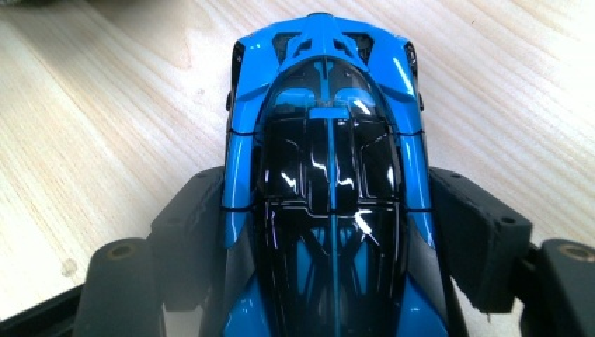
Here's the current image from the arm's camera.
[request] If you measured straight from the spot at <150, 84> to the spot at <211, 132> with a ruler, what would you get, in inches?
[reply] ~1.5 in
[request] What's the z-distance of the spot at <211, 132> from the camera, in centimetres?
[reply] ~12.9 cm
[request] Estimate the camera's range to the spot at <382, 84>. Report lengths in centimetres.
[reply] ~9.1 cm
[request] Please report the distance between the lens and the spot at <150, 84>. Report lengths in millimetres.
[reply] ~138 mm
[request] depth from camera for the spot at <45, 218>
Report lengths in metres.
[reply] ~0.121 m
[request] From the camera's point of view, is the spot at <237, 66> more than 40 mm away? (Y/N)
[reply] Y
